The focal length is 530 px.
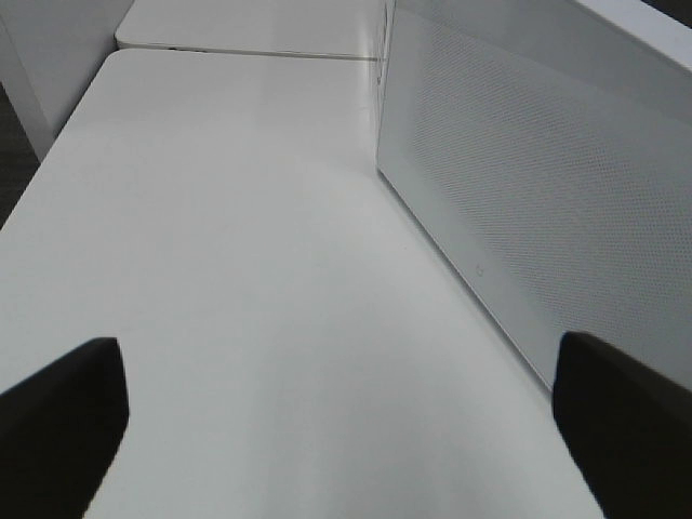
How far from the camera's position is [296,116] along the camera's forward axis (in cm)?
59.5

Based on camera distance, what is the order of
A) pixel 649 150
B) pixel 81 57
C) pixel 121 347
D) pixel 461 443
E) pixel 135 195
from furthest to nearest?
pixel 81 57, pixel 135 195, pixel 121 347, pixel 461 443, pixel 649 150

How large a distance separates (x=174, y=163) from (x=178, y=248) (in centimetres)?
11.5

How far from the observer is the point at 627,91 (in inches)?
10.08

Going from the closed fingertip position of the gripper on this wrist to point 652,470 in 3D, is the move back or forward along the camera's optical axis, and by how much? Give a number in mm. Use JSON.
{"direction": "back", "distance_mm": 32}

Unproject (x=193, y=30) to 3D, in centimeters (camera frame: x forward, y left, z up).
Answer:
(71.8, 20.2, 27.4)

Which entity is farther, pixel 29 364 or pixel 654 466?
pixel 29 364

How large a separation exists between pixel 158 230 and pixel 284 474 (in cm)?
24.4

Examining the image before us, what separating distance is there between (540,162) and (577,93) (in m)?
0.051

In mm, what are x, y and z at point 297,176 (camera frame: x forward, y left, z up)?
(528, 46, 59)

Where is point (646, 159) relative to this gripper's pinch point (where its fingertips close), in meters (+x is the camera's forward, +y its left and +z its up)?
(0.136, -0.144, 0.068)

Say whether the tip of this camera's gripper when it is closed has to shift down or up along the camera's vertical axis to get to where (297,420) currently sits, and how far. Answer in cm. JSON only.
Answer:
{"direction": "down", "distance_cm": 9.2}

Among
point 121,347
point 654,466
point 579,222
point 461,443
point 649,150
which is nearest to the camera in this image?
point 654,466

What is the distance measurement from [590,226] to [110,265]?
1.199 ft

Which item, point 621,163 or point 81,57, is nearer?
point 621,163

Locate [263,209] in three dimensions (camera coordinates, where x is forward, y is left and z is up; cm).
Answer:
(49.6, 7.5, 2.5)

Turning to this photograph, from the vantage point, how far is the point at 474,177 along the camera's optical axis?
1.284 feet

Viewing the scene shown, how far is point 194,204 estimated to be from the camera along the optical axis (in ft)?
1.637

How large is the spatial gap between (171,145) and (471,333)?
0.357 meters

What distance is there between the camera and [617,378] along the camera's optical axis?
0.323ft

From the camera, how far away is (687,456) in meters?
0.080

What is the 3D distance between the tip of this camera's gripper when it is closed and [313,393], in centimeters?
26.6

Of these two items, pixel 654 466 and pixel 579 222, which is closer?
pixel 654 466

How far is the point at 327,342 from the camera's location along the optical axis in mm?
401

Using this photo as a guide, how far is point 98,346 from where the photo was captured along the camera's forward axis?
10.9cm

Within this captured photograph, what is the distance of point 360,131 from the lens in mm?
578
